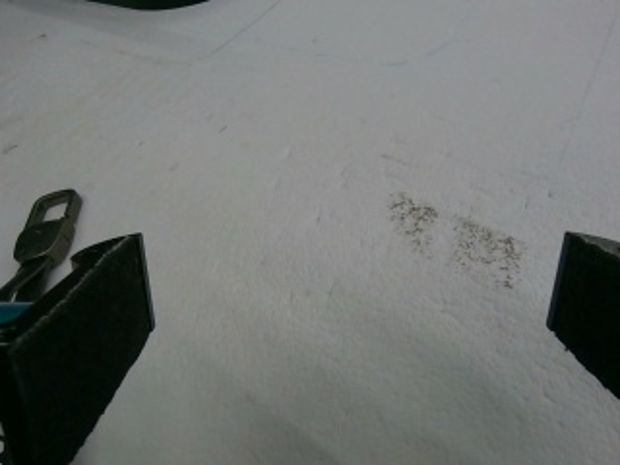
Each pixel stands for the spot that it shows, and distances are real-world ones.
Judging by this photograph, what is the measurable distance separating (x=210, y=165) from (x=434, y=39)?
142 millimetres

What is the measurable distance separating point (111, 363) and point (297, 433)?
6.2 centimetres

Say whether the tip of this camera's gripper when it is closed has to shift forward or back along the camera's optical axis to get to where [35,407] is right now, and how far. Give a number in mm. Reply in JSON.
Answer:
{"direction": "back", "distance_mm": 56}

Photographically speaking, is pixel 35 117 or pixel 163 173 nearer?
pixel 163 173

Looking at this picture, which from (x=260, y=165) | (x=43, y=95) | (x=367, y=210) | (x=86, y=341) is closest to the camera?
(x=86, y=341)

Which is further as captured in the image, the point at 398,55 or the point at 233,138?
the point at 398,55

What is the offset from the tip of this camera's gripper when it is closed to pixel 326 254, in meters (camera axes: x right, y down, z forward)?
(-0.001, 0.000, 0.042)

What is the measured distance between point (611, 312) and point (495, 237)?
0.243 ft

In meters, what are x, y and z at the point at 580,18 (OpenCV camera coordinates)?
(0.142, -0.113, 0.222)

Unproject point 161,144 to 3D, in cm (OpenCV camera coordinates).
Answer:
(-7.5, -4.5, 21.2)

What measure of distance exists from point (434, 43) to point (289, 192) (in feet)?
0.416

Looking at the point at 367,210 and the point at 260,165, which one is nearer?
the point at 367,210

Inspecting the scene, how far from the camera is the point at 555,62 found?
20.3 centimetres

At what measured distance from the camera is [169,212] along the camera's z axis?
0.181 meters

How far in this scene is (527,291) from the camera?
13.4 centimetres

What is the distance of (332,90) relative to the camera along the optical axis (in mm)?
218

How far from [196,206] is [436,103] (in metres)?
0.120

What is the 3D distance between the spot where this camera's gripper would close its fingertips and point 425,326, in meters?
0.041

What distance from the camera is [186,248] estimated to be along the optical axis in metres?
0.167

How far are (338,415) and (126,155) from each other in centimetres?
16.3

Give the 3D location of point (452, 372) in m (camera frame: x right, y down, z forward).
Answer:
(0.041, 0.041, 0.122)

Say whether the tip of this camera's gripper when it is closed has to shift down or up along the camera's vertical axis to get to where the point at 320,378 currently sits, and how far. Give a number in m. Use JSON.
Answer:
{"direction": "down", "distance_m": 0.036}

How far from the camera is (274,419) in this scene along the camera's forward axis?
12.1 cm

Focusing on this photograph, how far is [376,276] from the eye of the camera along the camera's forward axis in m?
0.146

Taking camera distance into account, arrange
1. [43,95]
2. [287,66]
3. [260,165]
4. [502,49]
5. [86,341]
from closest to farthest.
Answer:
[86,341]
[260,165]
[502,49]
[287,66]
[43,95]

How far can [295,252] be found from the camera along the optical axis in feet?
0.515

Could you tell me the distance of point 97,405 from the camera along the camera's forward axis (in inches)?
2.82
